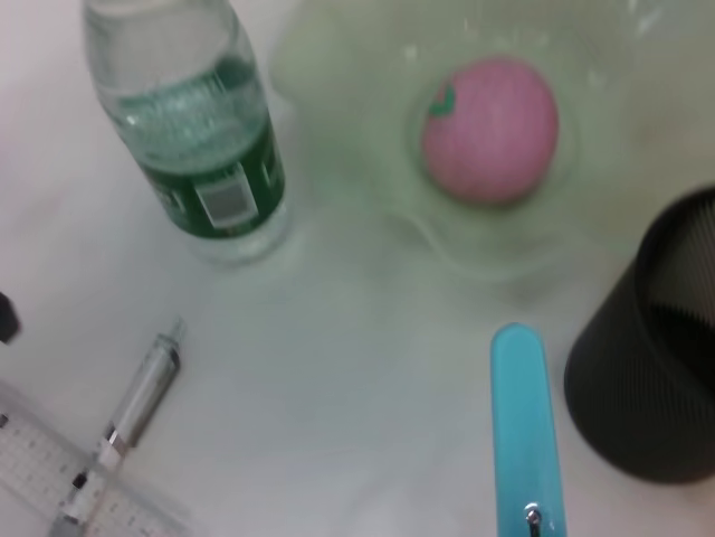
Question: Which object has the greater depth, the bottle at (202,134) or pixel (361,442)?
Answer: pixel (361,442)

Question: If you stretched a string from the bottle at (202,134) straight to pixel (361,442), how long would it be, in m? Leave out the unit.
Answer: 0.145

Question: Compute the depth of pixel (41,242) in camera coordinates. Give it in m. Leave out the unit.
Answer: 0.346

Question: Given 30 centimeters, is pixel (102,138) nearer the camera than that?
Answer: Nope.

